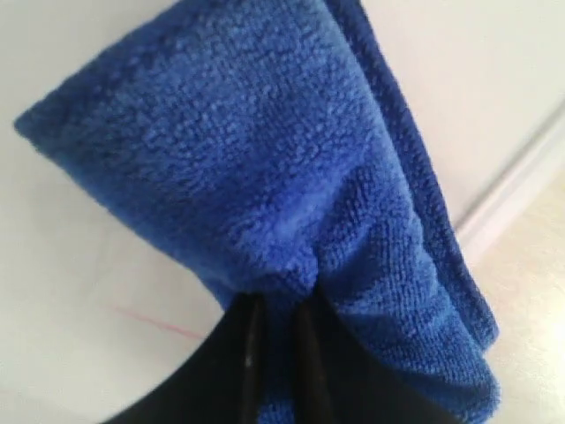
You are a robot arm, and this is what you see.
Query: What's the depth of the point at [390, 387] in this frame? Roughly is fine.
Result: 7 centimeters
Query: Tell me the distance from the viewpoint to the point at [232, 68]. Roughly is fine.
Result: 11 centimeters
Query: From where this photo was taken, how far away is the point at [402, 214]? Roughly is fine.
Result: 12 centimeters
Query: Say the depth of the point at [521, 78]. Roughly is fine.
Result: 14 centimeters
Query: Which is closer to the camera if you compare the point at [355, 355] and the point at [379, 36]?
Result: The point at [355, 355]
